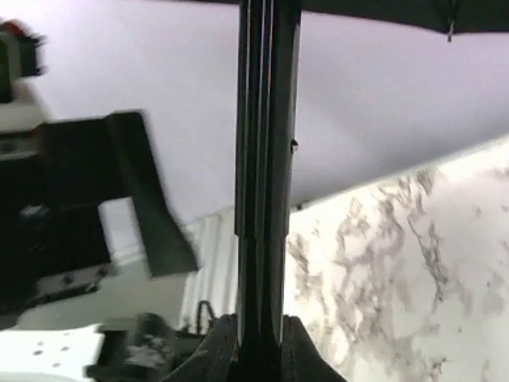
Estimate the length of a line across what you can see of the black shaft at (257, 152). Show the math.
Actual span: about 1.0 cm
Edges: (237, 152), (291, 153)
Apparent span = sqrt((291 - 237)^2 + (153 - 152)^2) = 54 px
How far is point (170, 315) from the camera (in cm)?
71.0
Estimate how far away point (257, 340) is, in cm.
10.6
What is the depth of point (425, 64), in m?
0.560
